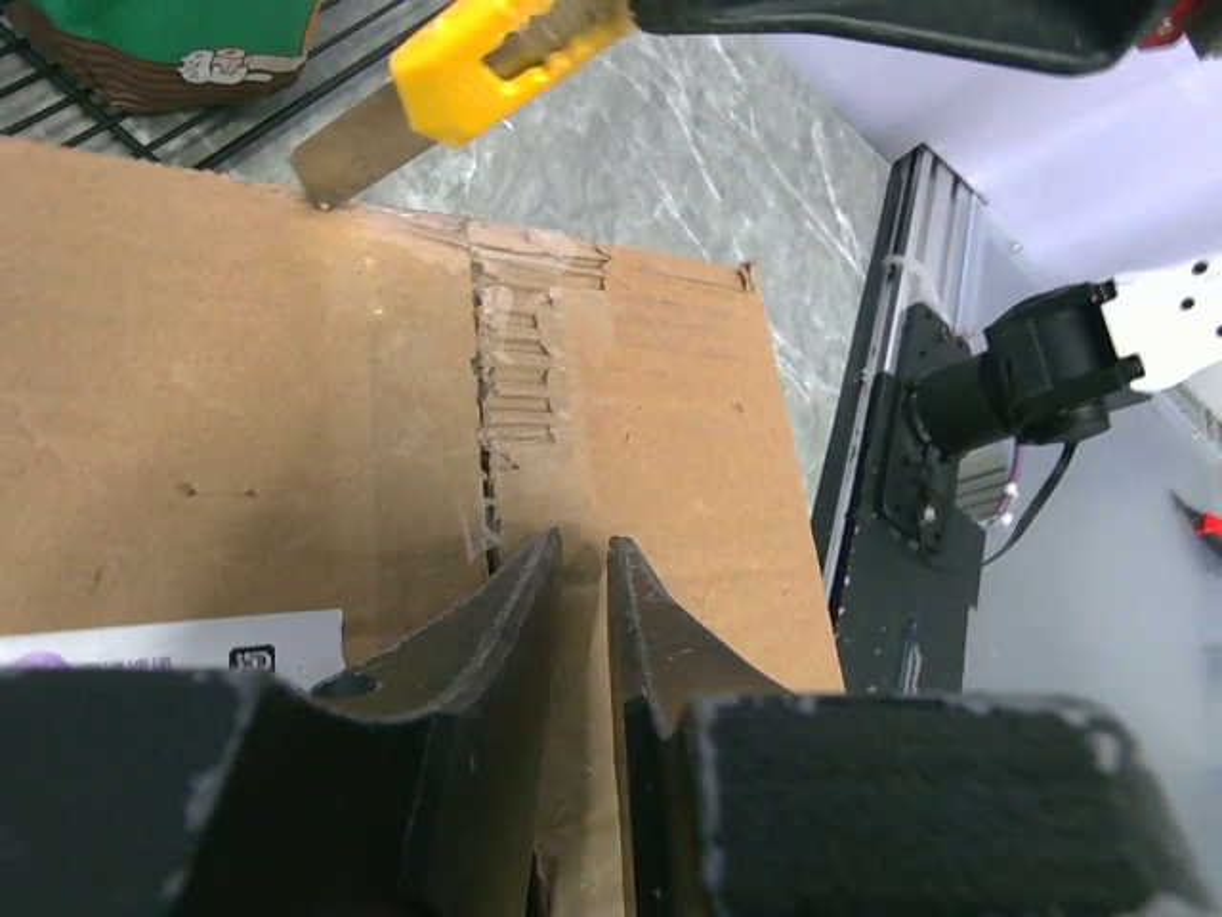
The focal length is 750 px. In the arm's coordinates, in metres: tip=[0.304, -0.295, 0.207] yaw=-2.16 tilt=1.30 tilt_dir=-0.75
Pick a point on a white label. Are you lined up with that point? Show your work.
White label: pixel (298, 644)
Going straight down, the gripper lands at: (565, 558)
Gap right in the image ≈ -0.050 m
Gap up in the image ≈ -0.021 m
Image right, in the arm's axes = (cos(yaw), sin(yaw)) = (cos(-2.16), sin(-2.16)) = (-0.556, -0.831)
Image up, in the arm's axes = (-sin(yaw), cos(yaw)) = (0.831, -0.556)
Move = gap right × image right + gap up × image up = -0.050 × (-0.556, -0.831) + (-0.021) × (0.831, -0.556) = (0.010, 0.053) m
Target = tip + move = (0.304, -0.295) + (0.010, 0.053) = (0.314, -0.242) m
Distance to move = √(0.010² + 0.053²) = 0.054 m
Lined up (within 0.02 m)? 0.054 ≥ 0.02, so no
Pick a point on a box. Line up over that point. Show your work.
Box: pixel (277, 405)
Going straight down, the gripper lands at: (565, 558)
Gap right in the image ≈ -0.059 m
Gap up in the image ≈ 0.020 m
Image right, in the arm's axes = (cos(yaw), sin(yaw)) = (cos(-2.16), sin(-2.16)) = (-0.556, -0.831)
Image up, in the arm's axes = (-sin(yaw), cos(yaw)) = (0.831, -0.556)
Move = gap right × image right + gap up × image up = -0.059 × (-0.556, -0.831) + 0.020 × (0.831, -0.556) = (0.049, 0.038) m
Target = tip + move = (0.304, -0.295) + (0.049, 0.038) = (0.353, -0.257) m
Distance to move = √(0.049² + 0.038²) = 0.062 m
Lined up before moving (within 0.02 m)? 0.062 ≥ 0.02, so no
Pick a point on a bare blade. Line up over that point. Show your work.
Bare blade: pixel (371, 142)
Going straight down, the gripper lands at: (565, 558)
Gap right in the image ≈ -0.054 m
Gap up in the image ≈ 0.064 m
Image right, in the arm's axes = (cos(yaw), sin(yaw)) = (cos(-2.16), sin(-2.16)) = (-0.556, -0.831)
Image up, in the arm's axes = (-sin(yaw), cos(yaw)) = (0.831, -0.556)
Move = gap right × image right + gap up × image up = -0.054 × (-0.556, -0.831) + 0.064 × (0.831, -0.556) = (0.083, 0.009) m
Target = tip + move = (0.304, -0.295) + (0.083, 0.009) = (0.387, -0.286) m
Distance to move = √(0.083² + 0.009²) = 0.083 m
Lined up before moving (within 0.02 m)? 0.083 ≥ 0.02, so no
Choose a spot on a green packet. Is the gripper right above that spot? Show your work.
Green packet: pixel (155, 56)
Going straight down, the gripper lands at: (565, 558)
Gap right in the image ≈ -0.117 m
Gap up in the image ≈ 0.208 m
Image right, in the arm's axes = (cos(yaw), sin(yaw)) = (cos(-2.16), sin(-2.16)) = (-0.556, -0.831)
Image up, in the arm's axes = (-sin(yaw), cos(yaw)) = (0.831, -0.556)
Move = gap right × image right + gap up × image up = -0.117 × (-0.556, -0.831) + 0.208 × (0.831, -0.556) = (0.238, -0.018) m
Target = tip + move = (0.304, -0.295) + (0.238, -0.018) = (0.542, -0.313) m
Distance to move = √(0.238² + (-0.018)²) = 0.239 m
Lined up (within 0.02 m)? 0.239 ≥ 0.02, so no
